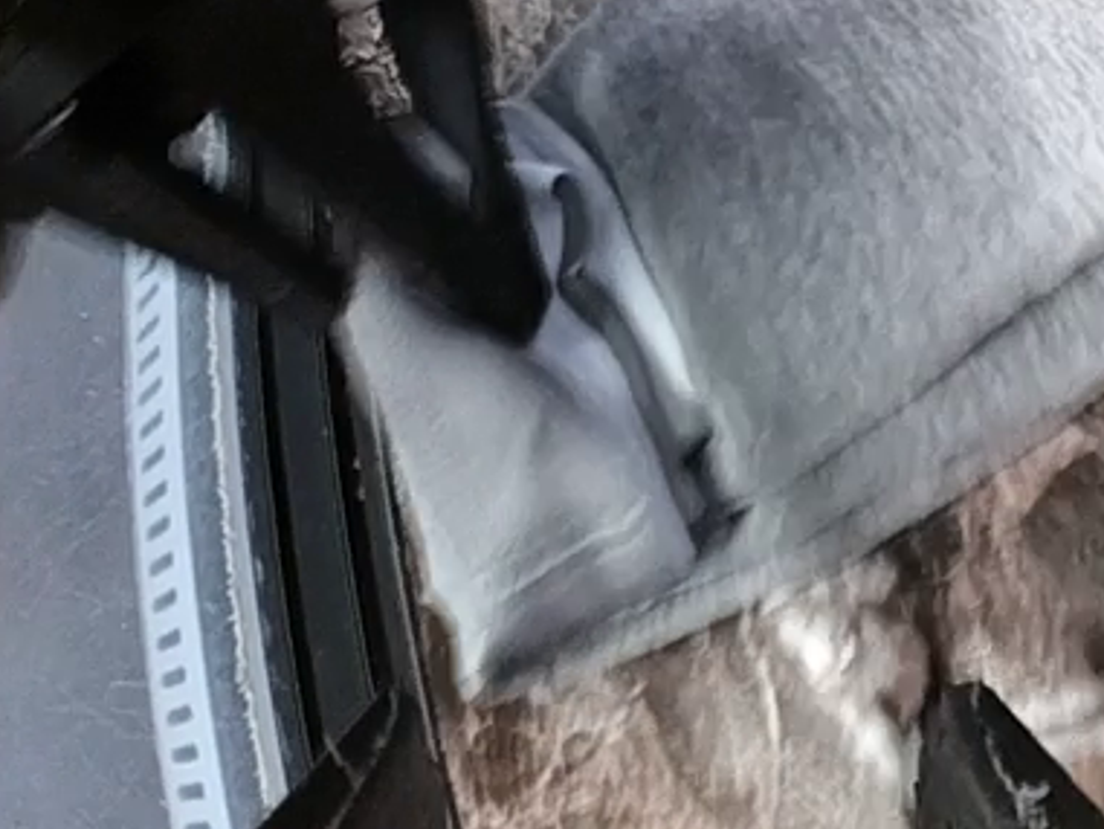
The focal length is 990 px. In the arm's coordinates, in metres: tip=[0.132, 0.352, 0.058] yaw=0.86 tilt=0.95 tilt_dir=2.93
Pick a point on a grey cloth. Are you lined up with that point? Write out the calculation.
Grey cloth: at (859, 108)
Going straight down, the gripper lands at: (857, 734)
Offset right in the image ~ 0.013 m
Offset up in the image ~ 0.086 m
Image right, in the arm's axes = (cos(yaw), sin(yaw)) = (cos(0.86), sin(0.86)) = (0.652, 0.758)
Image up, in the arm's axes = (-sin(yaw), cos(yaw)) = (-0.758, 0.652)
Move = offset right * image right + offset up * image up = 0.013 * (0.652, 0.758) + 0.086 * (-0.758, 0.652) = (-0.057, 0.066) m
New position = tip + move = (0.132, 0.352) + (-0.057, 0.066) = (0.075, 0.418) m
Length of the move = sqrt((-0.057)**2 + 0.066**2) = 0.087 m
Lined up (within 0.02 m)? 0.087 >= 0.02, so no
